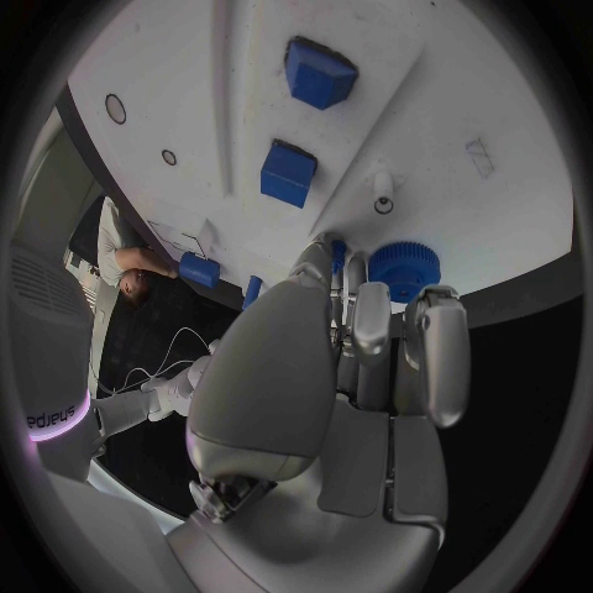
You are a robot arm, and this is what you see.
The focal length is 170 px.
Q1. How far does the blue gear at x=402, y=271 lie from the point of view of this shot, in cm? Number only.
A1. 9.8

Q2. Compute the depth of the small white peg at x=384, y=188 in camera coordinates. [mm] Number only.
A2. 64

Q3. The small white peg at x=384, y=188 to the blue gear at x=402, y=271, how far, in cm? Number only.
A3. 5.2

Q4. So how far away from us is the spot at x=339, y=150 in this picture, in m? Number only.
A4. 0.059

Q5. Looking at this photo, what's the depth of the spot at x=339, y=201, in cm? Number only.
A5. 9.0

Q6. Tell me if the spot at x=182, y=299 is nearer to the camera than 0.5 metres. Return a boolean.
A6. false

